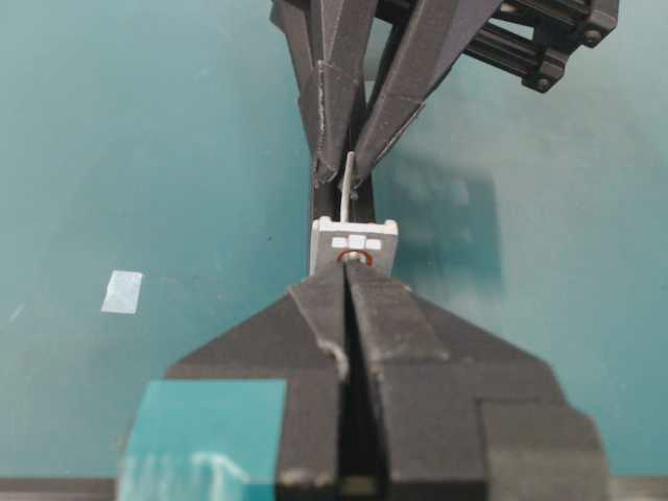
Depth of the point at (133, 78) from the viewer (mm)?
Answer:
Roughly 306 mm from the viewpoint.
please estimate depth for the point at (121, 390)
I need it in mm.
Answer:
Roughly 198 mm.
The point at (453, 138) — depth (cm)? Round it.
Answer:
It's roughly 30 cm from the lens.
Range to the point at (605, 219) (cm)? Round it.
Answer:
I'd say 27 cm.
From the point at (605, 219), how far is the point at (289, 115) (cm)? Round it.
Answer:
Around 14 cm.
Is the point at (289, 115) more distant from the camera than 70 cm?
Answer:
no
